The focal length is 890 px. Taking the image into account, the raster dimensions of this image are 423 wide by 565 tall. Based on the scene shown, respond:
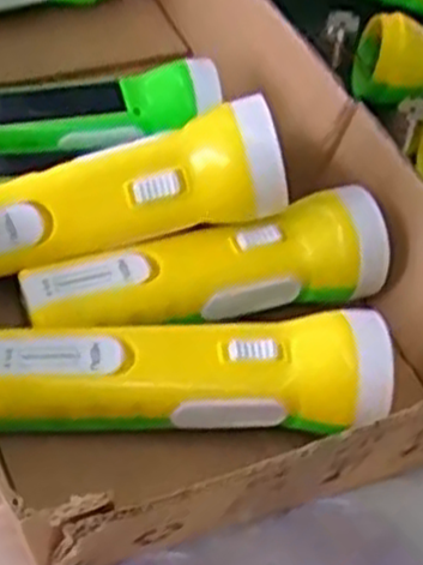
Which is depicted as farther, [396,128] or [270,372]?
[396,128]

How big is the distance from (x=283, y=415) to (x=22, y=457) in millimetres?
111

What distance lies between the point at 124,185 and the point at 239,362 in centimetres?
9.5

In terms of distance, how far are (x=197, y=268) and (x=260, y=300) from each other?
0.111ft

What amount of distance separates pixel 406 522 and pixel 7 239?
0.690 ft

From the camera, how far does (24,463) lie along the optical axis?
1.189ft

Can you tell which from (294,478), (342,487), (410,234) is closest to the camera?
(294,478)

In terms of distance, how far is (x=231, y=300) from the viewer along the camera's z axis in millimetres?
405

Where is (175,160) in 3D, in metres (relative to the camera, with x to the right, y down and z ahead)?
(-0.016, -0.052, 0.393)

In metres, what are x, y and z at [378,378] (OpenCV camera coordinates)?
(0.066, 0.039, 0.362)

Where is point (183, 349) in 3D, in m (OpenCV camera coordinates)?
(-0.011, 0.028, 0.364)

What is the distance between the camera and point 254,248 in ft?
1.337

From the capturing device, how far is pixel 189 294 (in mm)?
401

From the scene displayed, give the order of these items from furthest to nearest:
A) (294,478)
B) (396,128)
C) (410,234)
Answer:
(396,128), (410,234), (294,478)

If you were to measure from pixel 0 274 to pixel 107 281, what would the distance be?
0.050m

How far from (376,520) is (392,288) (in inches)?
4.49

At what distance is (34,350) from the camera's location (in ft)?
1.168

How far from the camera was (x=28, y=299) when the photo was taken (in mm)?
390

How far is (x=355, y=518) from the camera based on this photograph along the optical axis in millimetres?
368

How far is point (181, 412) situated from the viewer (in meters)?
0.357

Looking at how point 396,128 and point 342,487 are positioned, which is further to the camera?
point 396,128

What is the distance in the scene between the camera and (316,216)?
0.417 metres
